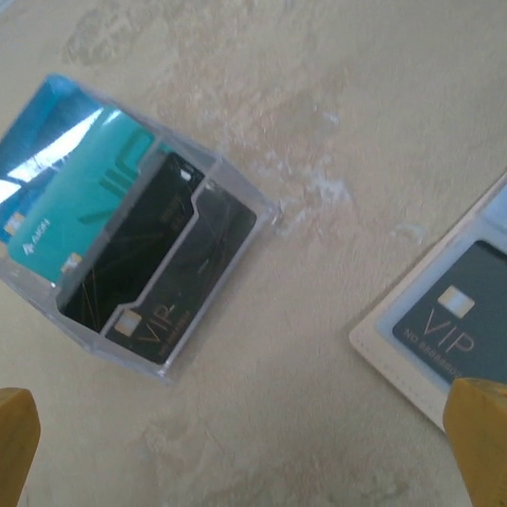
Prompt: If this image were a map with north pointing up, which of the dark credit card seen at (492, 321) or the teal card seen at (53, 238) would lie further north?
Response: The teal card

Prompt: If the dark credit card seen at (492, 321) were in the middle of the frame, which direction, left or right, would the camera turn to put the teal card seen at (53, 238) there instead?
Response: Left

Prompt: In the horizontal range covered by the dark credit card seen at (492, 321) and the teal card seen at (53, 238), is the dark credit card seen at (492, 321) at the left or right end?
Response: Right

